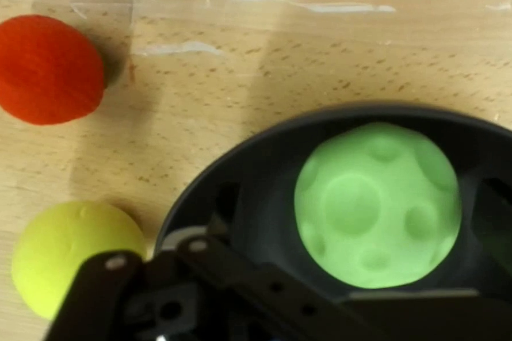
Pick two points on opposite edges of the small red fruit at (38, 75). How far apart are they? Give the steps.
True span ≈ 4.1 cm
Endpoints: (20, 119), (62, 21)
Span in the image = √((62 - 20)² + (119 - 21)²) = 107 px
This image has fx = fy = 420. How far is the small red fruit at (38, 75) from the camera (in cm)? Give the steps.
Depth = focal length · true span / span in the image = 420 · 4.1 / 107 = 16.1 cm
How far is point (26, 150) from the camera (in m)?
0.222
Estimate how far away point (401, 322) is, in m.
0.085
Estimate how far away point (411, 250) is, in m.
0.147
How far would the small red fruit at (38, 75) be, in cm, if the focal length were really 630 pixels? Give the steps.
Depth = focal length · true span / span in the image = 630 · 4.1 / 107 = 24.1 cm
